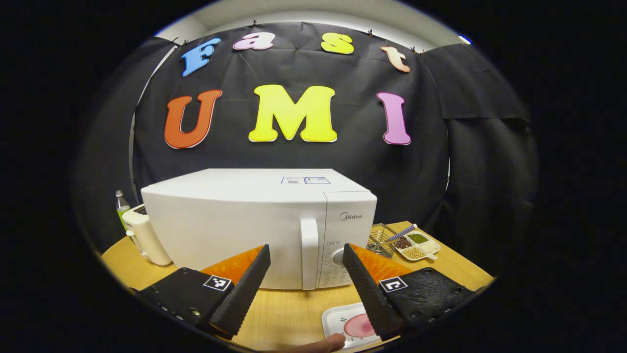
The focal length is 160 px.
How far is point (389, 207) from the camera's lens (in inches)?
25.65

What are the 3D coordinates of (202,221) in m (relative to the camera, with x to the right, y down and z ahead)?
(-0.154, 0.069, 0.174)

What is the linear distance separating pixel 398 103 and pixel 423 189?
513mm

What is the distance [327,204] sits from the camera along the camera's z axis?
0.182 m

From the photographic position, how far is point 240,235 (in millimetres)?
186

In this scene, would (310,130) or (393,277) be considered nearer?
(393,277)

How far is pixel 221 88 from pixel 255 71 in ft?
0.573

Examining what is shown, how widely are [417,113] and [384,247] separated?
751 millimetres

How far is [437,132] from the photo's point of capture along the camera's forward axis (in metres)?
0.647

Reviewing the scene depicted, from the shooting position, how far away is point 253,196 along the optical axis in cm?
18.4

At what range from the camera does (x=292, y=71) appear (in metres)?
0.539

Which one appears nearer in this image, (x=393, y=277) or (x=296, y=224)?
(x=393, y=277)

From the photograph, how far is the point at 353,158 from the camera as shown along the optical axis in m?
0.599

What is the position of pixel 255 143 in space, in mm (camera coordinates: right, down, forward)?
(-211, -151, 552)

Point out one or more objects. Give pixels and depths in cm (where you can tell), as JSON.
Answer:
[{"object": "food plate", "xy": [349, 323]}, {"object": "table", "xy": [289, 314]}, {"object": "compartment dish", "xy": [418, 244], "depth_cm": 35.1}, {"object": "wire basket", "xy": [382, 239]}, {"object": "bottle", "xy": [122, 206]}, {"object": "toaster", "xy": [144, 235]}]

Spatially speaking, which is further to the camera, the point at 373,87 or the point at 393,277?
the point at 373,87

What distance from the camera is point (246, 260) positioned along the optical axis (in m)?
0.106

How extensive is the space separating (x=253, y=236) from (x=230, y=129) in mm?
516
